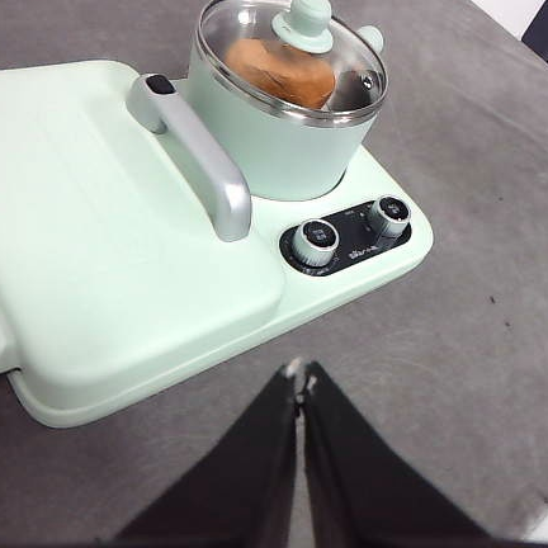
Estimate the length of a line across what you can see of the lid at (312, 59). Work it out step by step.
True size: about 15.2 cm
Endpoints: (199, 25), (386, 81)
Apparent size = sqrt((386 - 199)^2 + (81 - 25)^2) = 195 px
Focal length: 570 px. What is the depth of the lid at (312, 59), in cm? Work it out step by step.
Distance = focal length * true size / apparent size = 570 * 15.2 / 195 = 44.4 cm
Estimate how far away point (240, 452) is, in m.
0.085
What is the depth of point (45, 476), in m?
0.342
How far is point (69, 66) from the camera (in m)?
0.451
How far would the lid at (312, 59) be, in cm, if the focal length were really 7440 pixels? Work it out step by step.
Distance = focal length * true size / apparent size = 7440 * 15.2 / 195 = 579.9 cm
